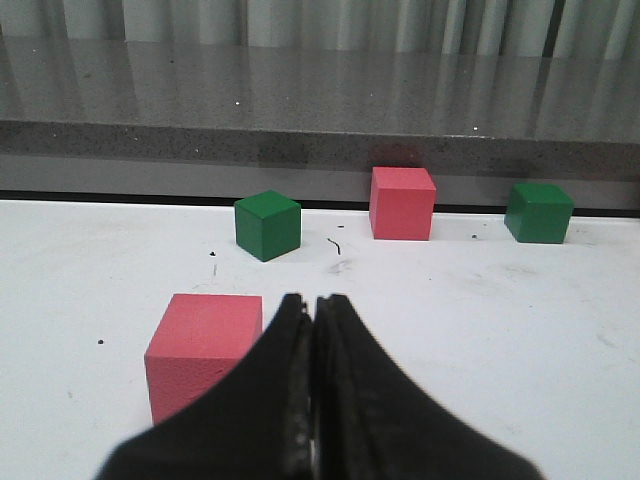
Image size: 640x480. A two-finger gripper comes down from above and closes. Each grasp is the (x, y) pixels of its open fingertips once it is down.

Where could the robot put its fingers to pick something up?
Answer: [[227, 238], [308, 224]]

